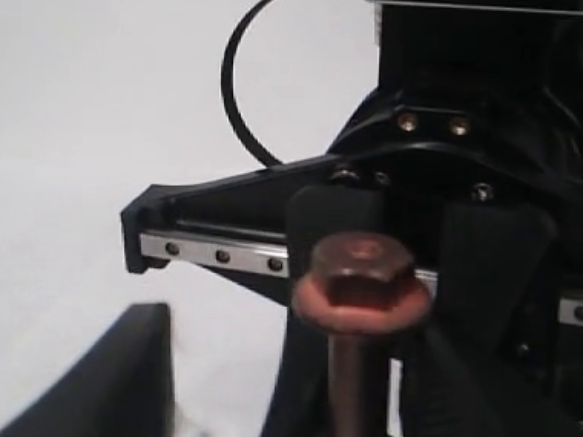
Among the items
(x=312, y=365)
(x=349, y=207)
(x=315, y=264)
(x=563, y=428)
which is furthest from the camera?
(x=349, y=207)

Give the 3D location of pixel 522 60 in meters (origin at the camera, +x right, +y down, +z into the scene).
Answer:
(0.063, -0.043, 0.204)

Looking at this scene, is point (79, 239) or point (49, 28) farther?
point (49, 28)

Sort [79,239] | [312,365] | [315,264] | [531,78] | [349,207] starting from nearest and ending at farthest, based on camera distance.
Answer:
[315,264], [312,365], [349,207], [531,78], [79,239]

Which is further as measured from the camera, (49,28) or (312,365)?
(49,28)

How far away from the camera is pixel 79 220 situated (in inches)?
26.58

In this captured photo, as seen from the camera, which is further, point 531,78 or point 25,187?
point 25,187

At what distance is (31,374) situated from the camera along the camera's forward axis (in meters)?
0.473

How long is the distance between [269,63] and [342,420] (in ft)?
2.074

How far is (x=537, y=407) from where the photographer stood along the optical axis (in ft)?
0.287

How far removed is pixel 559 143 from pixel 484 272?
0.072 meters

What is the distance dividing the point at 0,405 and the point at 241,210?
312 mm

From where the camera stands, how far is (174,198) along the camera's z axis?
0.200m

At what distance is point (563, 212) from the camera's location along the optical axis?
0.175 meters

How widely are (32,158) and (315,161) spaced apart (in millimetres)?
688

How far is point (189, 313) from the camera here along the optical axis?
1.723ft

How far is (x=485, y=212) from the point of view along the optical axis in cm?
17.0

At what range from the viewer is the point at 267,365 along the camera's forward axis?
0.467 m

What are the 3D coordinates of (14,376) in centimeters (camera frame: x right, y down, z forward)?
(-16.9, 9.5, 47.2)

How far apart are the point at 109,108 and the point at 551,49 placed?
625 millimetres

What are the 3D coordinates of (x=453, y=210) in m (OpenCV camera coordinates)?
(0.036, -0.002, 0.172)

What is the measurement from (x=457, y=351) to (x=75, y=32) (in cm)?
71.6

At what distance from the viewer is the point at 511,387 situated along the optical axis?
92mm
